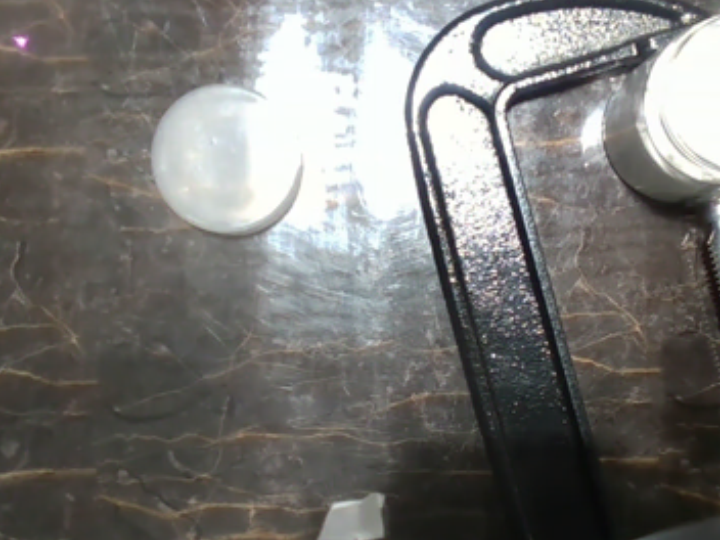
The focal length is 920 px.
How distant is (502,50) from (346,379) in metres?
0.163

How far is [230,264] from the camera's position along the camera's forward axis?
42.8cm

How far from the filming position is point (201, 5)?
428 mm

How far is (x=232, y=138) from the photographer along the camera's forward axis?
412 mm

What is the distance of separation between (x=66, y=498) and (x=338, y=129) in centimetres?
21.0

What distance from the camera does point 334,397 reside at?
42.5cm

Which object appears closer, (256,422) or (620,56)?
(620,56)

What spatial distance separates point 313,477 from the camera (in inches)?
16.73

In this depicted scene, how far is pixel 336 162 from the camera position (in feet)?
1.396

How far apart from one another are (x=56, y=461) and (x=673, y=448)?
0.284m

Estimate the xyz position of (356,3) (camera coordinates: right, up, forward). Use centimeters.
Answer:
(-0.1, 12.1, 42.5)

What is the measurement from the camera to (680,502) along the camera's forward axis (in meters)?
0.418

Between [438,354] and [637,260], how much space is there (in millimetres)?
100

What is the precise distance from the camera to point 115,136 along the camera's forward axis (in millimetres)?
430

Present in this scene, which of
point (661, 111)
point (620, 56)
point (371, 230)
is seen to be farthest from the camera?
point (371, 230)

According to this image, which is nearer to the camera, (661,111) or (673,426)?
(661,111)

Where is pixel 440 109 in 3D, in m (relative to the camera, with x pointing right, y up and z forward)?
(0.036, 0.071, 0.409)

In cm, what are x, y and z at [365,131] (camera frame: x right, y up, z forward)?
(0.2, 6.3, 42.5)

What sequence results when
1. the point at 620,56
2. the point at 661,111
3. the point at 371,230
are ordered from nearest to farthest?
the point at 661,111
the point at 620,56
the point at 371,230

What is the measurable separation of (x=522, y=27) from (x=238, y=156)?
137 mm

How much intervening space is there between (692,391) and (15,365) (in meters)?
0.311

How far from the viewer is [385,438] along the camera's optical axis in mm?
424

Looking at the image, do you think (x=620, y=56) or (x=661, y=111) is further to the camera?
(x=620, y=56)
